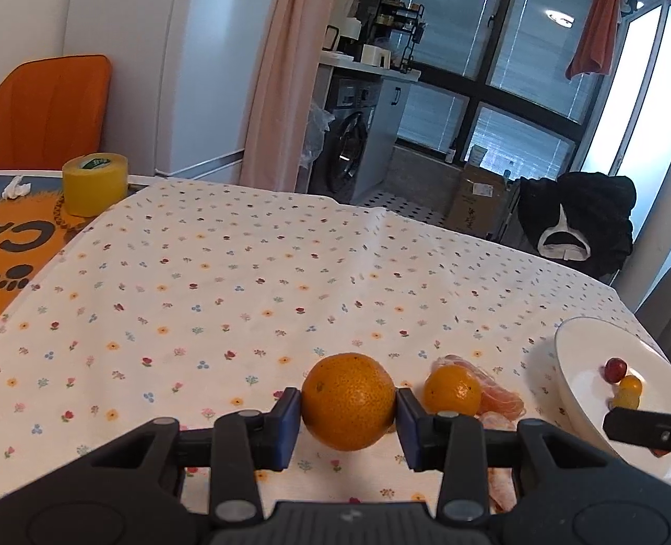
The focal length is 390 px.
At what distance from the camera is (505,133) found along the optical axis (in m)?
2.468

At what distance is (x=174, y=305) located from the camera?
10.73 inches

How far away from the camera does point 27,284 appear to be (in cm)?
23.7

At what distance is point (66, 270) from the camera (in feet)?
0.861

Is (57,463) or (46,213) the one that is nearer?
(57,463)

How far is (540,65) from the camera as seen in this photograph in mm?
2135

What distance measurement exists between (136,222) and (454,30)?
9.153 feet

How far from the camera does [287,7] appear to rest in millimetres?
926

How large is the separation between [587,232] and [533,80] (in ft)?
5.840

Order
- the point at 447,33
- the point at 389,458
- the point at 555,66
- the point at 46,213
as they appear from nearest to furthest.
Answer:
the point at 389,458, the point at 46,213, the point at 555,66, the point at 447,33

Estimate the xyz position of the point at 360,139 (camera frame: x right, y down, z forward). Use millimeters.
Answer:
(127, -706, 1976)

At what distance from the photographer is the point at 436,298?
1.144 ft

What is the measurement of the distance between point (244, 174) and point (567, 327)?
3.482ft

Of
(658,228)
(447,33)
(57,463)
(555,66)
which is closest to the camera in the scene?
(57,463)

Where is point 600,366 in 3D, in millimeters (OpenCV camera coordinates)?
(259, 86, 307)

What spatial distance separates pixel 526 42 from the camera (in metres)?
2.103

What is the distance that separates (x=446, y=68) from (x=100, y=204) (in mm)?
2715

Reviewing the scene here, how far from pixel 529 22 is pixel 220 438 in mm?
2964

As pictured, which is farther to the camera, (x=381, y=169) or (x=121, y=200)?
(x=381, y=169)

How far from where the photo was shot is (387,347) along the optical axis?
0.286 metres

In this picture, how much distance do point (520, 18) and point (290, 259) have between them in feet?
9.078

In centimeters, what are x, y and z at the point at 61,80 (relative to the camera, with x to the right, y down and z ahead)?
(-70.5, -51.3, 72.4)

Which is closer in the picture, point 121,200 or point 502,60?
point 121,200
